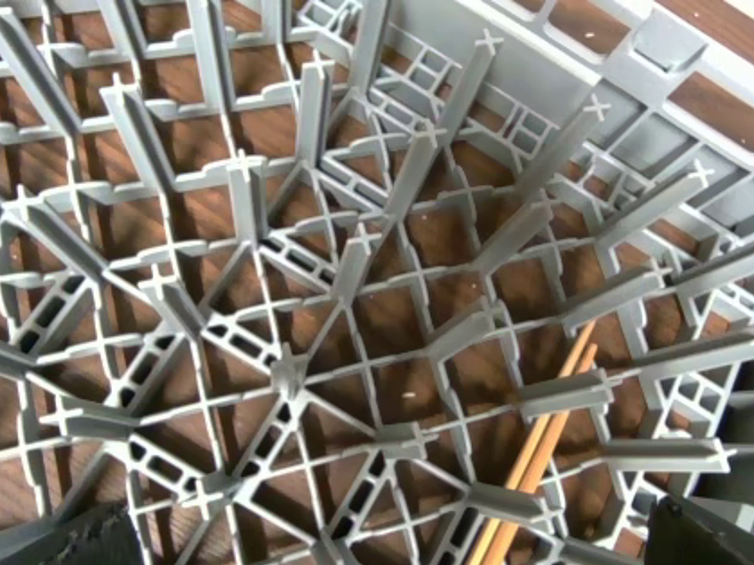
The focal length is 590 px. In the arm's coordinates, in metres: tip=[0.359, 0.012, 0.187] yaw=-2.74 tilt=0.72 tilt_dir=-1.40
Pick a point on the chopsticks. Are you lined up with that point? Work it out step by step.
Chopsticks: at (526, 472)
Spot straight below the gripper: (302, 489)
Gap right in the image ≈ 0.103 m
Gap up in the image ≈ 0.008 m
Image right, in the arm's axes = (cos(yaw), sin(yaw)) = (cos(-2.74), sin(-2.74)) = (-0.920, -0.391)
Image up, in the arm's axes = (-sin(yaw), cos(yaw)) = (0.391, -0.920)
Move = gap right · image right + gap up · image up = 0.103 · (-0.920, -0.391) + 0.008 · (0.391, -0.920) = (-0.092, -0.048) m
New position = tip + move = (0.359, 0.012) + (-0.092, -0.048) = (0.267, -0.036) m
Distance to move = √((-0.092)² + (-0.048)²) = 0.104 m
Lined up (within 0.02 m)? 0.104 ≥ 0.02, so no
